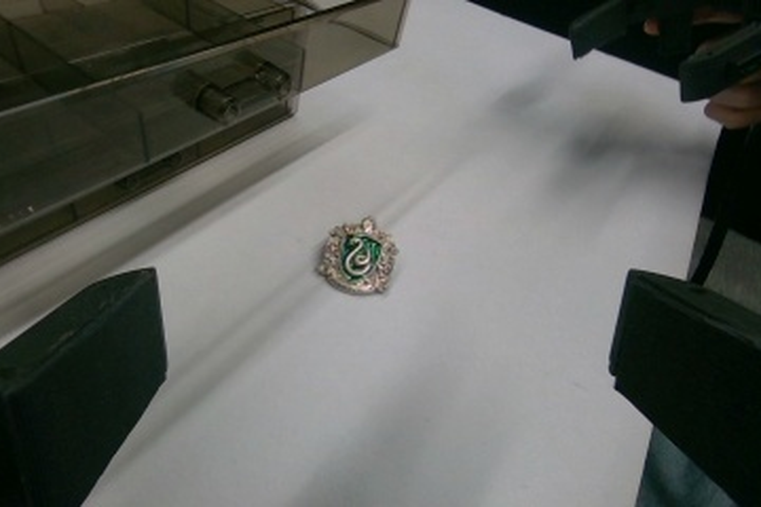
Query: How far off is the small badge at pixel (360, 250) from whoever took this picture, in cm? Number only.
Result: 21.6
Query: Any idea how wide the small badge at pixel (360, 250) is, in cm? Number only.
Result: 3.3
